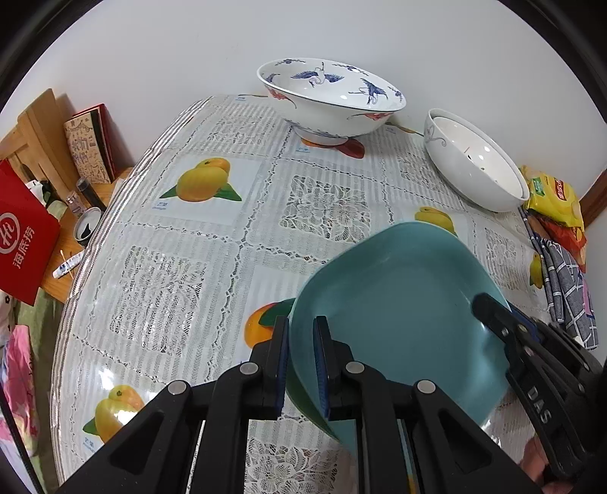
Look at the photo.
camera depth of the teal dish located at (402,300): 14.3 centimetres
far object the spot at (450,195) vs the spot at (120,385): The spot at (450,195)
viewer distance to the spot at (231,127): 26.4 centimetres
distance from camera to the spot at (446,287): 14.4 centimetres
the spot at (201,375) depth from viewpoint: 14.1 centimetres
the spot at (397,246) depth value: 14.5 centimetres
